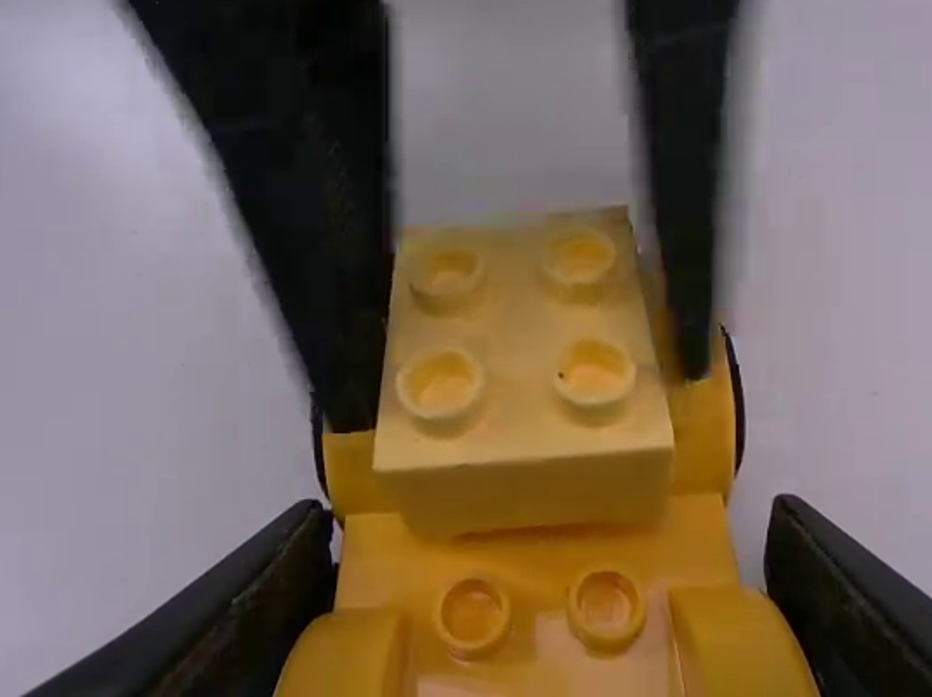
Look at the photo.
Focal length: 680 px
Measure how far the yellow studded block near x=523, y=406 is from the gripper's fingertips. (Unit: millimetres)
about 28 mm

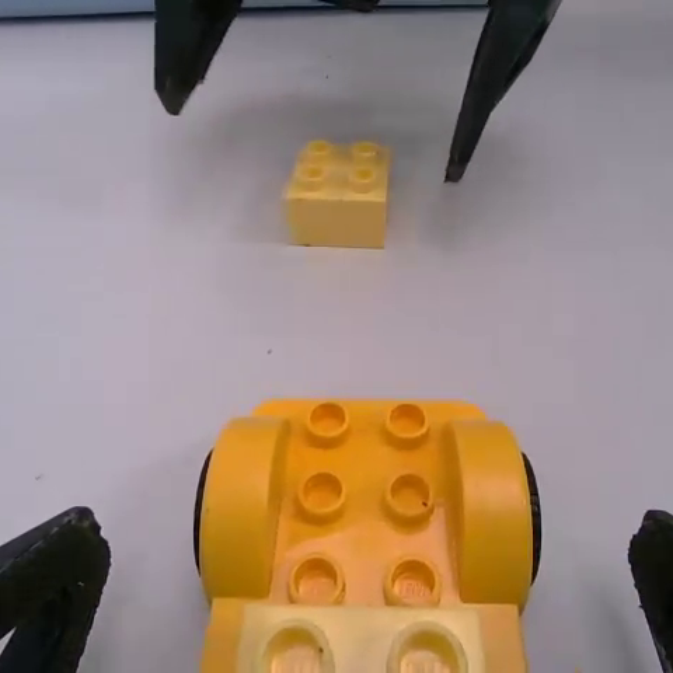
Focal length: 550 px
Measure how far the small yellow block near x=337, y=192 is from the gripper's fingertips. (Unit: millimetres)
about 114 mm

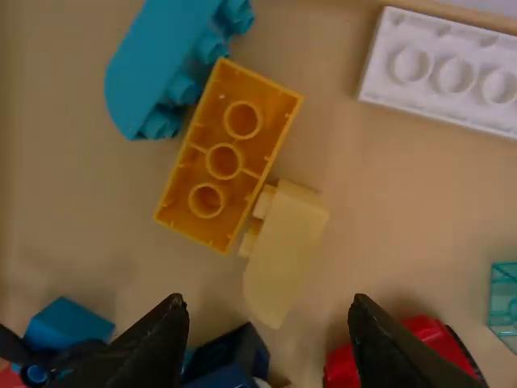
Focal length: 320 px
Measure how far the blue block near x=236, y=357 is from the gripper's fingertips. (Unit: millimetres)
about 48 mm

